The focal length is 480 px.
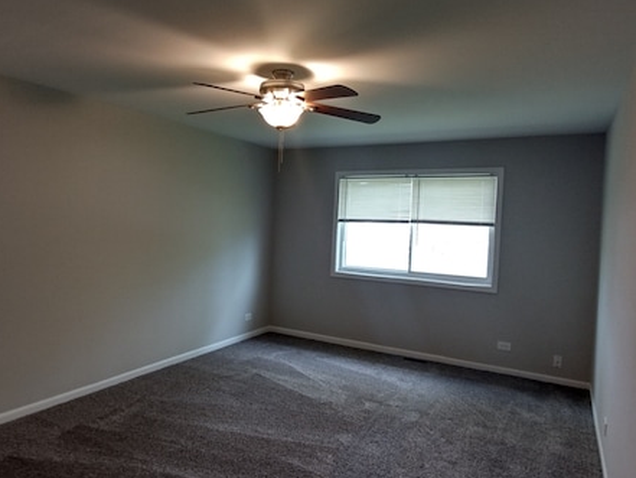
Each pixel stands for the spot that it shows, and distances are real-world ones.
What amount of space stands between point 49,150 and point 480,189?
13.4ft

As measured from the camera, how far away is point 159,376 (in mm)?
4433

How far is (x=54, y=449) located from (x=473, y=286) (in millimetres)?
4050

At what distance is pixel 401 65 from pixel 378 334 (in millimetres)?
3545

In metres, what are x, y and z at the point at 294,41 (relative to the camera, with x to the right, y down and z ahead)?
(-0.12, -1.01, 2.47)

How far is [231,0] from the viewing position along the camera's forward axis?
204cm

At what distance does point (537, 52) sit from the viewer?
8.57 feet

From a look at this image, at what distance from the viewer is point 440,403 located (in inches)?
163

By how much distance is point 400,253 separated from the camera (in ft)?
18.6

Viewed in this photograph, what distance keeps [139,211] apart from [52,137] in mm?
1010

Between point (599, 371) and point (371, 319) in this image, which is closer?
point (599, 371)

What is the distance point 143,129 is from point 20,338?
202 centimetres

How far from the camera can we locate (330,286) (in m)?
5.97

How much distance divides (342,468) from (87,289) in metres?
2.47

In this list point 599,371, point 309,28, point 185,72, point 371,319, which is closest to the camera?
point 309,28

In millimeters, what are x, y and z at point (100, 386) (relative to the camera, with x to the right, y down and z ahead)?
(-1864, 1258, 4048)

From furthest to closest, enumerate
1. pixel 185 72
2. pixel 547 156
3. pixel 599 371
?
pixel 547 156 → pixel 599 371 → pixel 185 72

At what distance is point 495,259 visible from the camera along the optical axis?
5.09m

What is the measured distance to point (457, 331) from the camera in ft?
17.3

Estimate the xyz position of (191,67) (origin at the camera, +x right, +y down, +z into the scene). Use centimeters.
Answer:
(-78, -105, 293)

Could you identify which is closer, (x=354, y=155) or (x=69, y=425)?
(x=69, y=425)

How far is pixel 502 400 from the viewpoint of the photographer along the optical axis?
4.28 metres

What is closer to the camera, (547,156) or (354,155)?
(547,156)
